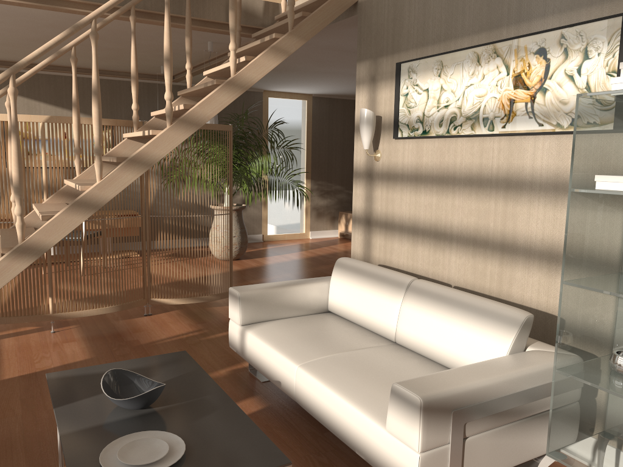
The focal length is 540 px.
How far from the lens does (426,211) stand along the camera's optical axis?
337cm

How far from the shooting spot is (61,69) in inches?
273

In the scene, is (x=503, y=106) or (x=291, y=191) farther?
(x=291, y=191)

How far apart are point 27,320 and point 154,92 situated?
4.44 metres

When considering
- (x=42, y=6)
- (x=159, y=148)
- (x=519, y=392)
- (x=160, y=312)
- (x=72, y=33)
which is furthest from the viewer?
(x=160, y=312)

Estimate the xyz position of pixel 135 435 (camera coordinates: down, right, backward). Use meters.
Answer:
(0.77, -0.67, -2.05)

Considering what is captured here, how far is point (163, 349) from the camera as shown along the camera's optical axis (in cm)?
383

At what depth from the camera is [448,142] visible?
10.4 feet

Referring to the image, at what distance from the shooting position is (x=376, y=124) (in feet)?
12.3

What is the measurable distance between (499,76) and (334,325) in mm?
1636

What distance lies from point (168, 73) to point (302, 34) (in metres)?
0.98

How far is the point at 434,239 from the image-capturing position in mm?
3316

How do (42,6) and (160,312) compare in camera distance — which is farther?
(160,312)

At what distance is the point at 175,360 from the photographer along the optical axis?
284 cm

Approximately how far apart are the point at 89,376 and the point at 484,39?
8.77 ft

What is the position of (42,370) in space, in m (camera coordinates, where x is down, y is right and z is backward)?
(0.87, -1.71, -3.43)

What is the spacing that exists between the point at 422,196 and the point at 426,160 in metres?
0.23

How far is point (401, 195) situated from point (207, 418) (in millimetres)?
1972

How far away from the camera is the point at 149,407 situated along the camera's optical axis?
7.60 ft

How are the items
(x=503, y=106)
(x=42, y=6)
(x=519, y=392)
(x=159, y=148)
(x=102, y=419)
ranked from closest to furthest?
1. (x=519, y=392)
2. (x=102, y=419)
3. (x=503, y=106)
4. (x=159, y=148)
5. (x=42, y=6)

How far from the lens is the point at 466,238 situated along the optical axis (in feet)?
10.1

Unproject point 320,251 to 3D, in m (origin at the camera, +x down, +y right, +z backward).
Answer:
(0.27, 0.13, -7.97)
